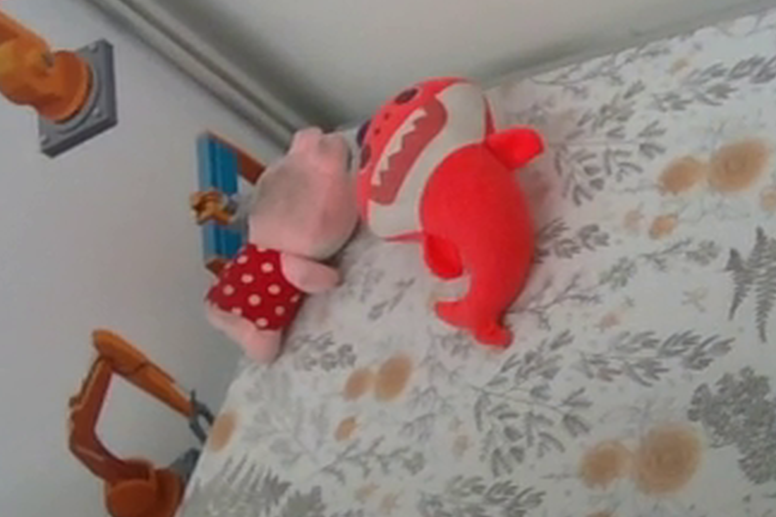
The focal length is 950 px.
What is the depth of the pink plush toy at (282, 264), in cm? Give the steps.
Actual size ≈ 20.1 cm
Edges: (245, 350), (339, 138)
Size in the image = √((339 - 245)² + (350 - 138)²) = 232 px
Distance = focal length · actual size / size in the image = 950 · 20.1 / 232 = 82.3 cm
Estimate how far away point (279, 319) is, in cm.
82.7
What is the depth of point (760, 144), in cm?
58.1
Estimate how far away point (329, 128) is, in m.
1.038
